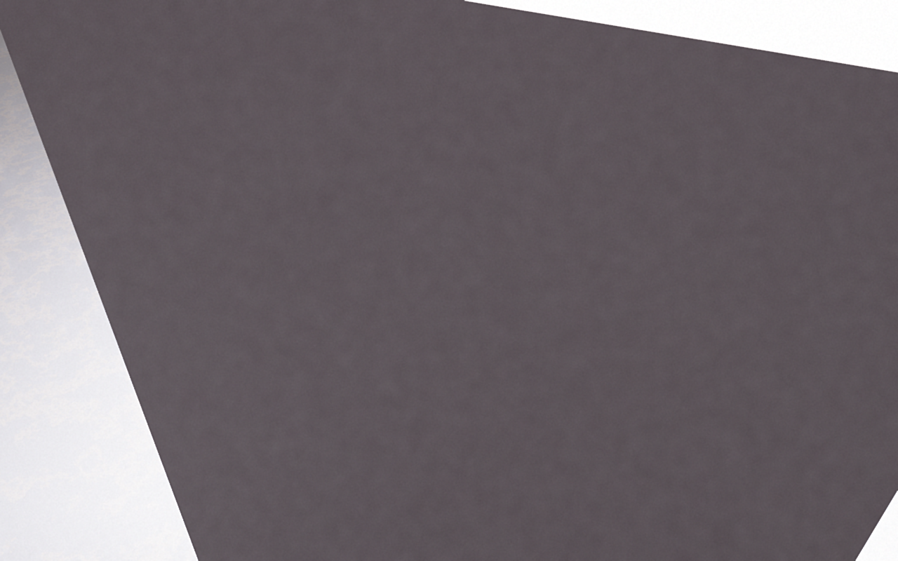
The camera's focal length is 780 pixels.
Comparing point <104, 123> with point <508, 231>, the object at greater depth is point <104, 123>.
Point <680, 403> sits 19.1 cm from the camera.
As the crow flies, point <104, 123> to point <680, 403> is 17.7 cm.
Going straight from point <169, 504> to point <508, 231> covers 77.6 cm.
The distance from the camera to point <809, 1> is 15.5 cm.
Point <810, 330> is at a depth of 16.3 cm.
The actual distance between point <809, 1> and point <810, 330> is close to 6.7 cm.
